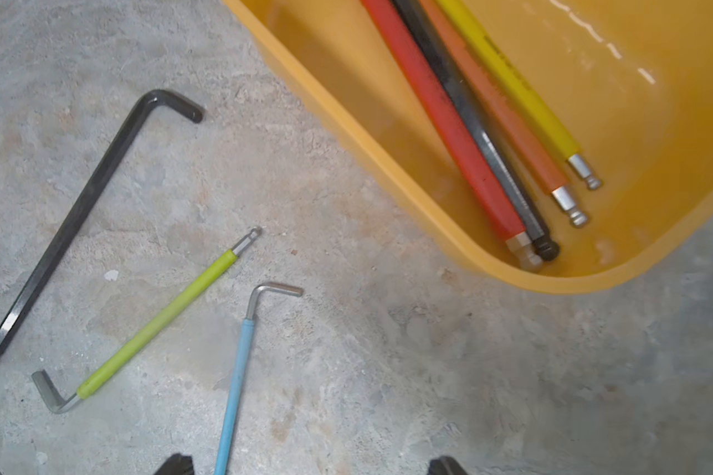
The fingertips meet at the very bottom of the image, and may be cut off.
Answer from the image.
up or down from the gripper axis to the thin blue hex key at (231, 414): Down.
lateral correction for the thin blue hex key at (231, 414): Left.
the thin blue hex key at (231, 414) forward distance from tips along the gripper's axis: 3 inches.
